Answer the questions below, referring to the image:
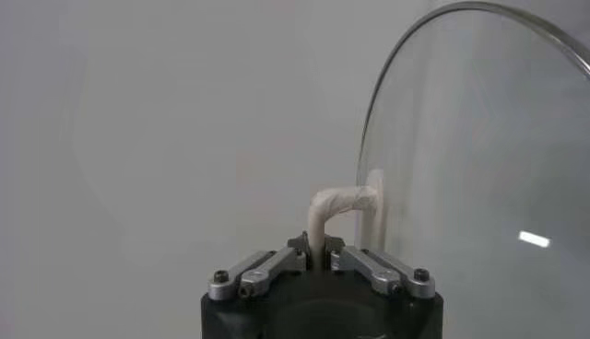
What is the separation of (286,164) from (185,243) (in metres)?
0.21

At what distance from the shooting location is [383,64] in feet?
1.63

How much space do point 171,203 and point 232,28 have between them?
0.29m

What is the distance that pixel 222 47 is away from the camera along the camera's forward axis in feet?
1.55

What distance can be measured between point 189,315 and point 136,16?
48.1 centimetres

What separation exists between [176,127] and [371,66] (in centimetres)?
32.6

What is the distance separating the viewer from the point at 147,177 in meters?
0.48

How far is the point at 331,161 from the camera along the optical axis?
1.640ft

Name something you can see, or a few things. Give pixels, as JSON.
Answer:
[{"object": "cover", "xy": [479, 184]}]

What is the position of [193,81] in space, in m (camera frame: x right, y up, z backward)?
(-0.159, 0.145, -0.472)

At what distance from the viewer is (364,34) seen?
49.1cm

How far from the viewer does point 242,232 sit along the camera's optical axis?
19.54 inches

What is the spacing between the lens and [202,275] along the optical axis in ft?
1.63

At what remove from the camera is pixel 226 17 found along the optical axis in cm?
47.2

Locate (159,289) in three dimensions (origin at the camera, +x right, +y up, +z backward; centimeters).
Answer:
(-22.0, -18.7, -49.2)
